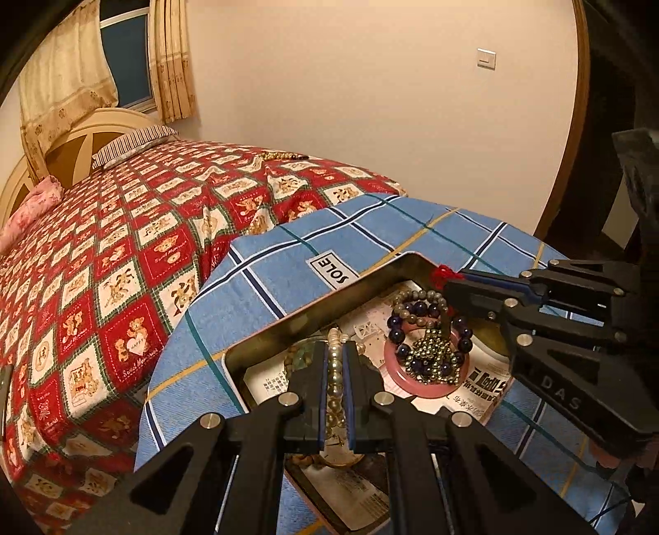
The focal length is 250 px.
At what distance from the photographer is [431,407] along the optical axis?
0.563 ft

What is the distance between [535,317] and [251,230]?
33.5 centimetres

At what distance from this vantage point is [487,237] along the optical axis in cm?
31.8

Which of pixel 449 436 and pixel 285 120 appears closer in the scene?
pixel 449 436

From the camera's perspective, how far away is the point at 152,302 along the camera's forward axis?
0.840 ft

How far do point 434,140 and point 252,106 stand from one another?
1.527 m

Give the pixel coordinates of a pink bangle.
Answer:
(427, 391)

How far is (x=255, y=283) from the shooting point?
9.74 inches

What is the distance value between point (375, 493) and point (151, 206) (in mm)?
639

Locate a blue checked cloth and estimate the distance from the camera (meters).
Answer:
(268, 263), 0.262 meters

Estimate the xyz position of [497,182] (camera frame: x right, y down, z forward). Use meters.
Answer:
(0.802, -0.488, 0.967)

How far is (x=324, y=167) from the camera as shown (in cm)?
53.3

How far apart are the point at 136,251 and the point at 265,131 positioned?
188.7 centimetres

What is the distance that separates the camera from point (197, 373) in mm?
184

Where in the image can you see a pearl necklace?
[336,382]

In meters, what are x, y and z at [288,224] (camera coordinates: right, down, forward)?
(-0.057, -0.077, 0.325)

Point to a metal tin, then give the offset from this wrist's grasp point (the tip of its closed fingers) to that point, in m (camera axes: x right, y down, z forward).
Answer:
[289, 320], offset (-0.031, -0.008, 0.051)

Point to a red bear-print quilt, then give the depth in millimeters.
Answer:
(123, 268), 285 millimeters

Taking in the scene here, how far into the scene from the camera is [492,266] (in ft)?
0.917

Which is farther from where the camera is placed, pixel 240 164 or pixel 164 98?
pixel 164 98

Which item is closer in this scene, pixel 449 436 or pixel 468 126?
pixel 449 436

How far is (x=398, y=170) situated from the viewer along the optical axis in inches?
50.94
